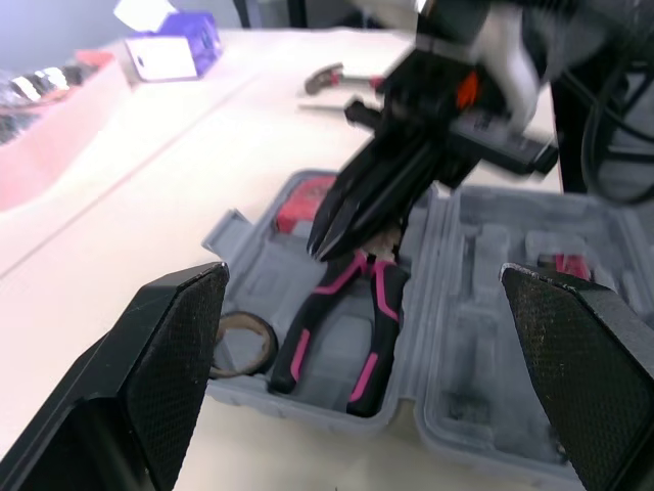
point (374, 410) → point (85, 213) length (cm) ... 31
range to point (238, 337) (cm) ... 23
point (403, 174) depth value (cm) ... 18
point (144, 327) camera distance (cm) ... 6
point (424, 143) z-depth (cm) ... 18
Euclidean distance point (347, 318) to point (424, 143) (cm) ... 11
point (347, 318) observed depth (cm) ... 24
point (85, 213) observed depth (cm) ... 36
